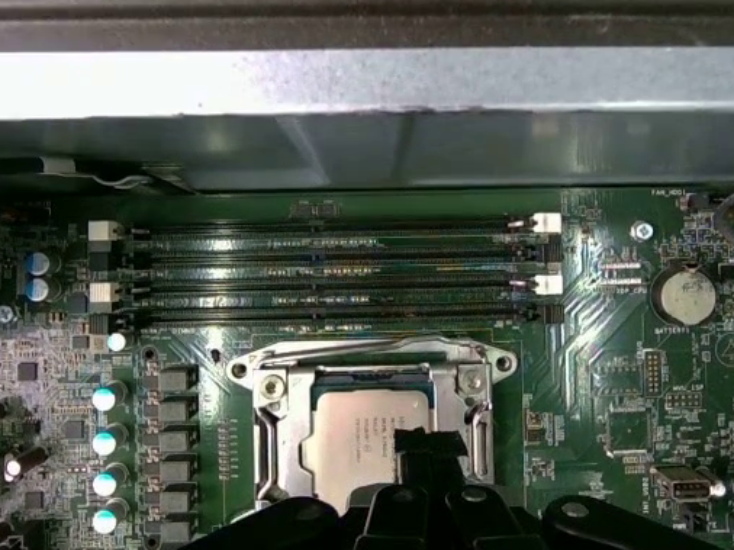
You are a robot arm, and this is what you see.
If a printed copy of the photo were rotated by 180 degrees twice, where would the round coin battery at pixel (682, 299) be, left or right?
Right.
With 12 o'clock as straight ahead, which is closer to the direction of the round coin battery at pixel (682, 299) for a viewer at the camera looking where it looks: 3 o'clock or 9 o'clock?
3 o'clock.
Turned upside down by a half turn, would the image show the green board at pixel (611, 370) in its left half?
Yes.
